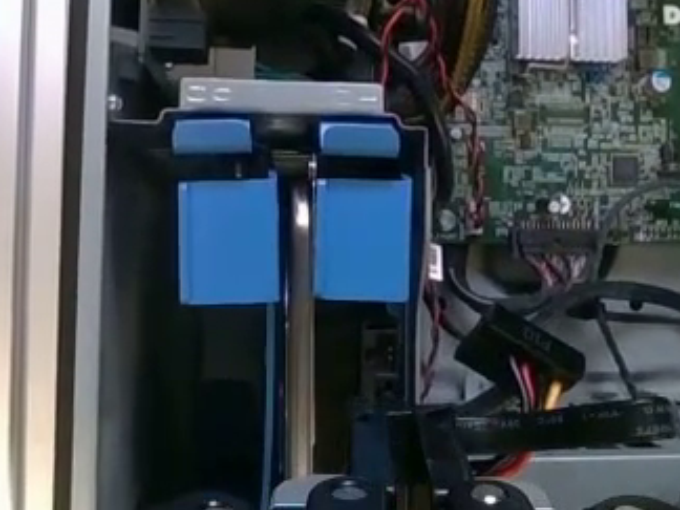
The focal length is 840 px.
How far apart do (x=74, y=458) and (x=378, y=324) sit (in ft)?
0.225

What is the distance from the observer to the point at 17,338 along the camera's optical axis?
31.5 cm

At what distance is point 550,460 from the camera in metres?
0.243

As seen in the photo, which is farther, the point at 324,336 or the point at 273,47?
the point at 273,47

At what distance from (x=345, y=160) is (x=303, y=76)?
0.135 metres

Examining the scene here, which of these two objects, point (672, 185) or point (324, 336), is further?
point (672, 185)

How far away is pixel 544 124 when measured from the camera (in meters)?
0.324

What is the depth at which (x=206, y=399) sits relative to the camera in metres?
0.305

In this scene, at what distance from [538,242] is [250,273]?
0.173 meters

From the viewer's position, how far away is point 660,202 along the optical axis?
330 mm

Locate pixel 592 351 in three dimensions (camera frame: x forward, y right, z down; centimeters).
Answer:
(33.4, 10.0, 3.8)

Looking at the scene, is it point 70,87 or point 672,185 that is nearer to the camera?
point 70,87

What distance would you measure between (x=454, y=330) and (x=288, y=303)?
0.154 m

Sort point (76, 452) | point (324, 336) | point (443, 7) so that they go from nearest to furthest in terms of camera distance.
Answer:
point (76, 452)
point (324, 336)
point (443, 7)

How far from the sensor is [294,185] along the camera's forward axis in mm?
184

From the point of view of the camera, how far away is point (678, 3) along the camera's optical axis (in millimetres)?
330

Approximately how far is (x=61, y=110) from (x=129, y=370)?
0.480ft

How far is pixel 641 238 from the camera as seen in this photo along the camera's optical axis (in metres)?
0.329

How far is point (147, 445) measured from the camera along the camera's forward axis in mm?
250

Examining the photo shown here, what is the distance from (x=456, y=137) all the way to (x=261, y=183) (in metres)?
0.154

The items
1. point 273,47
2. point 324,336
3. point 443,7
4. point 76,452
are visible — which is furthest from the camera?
point 273,47

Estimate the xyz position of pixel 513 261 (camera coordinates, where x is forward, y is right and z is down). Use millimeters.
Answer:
(330, 68, 2)

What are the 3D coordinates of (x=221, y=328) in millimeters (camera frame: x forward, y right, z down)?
(310, -44, 27)
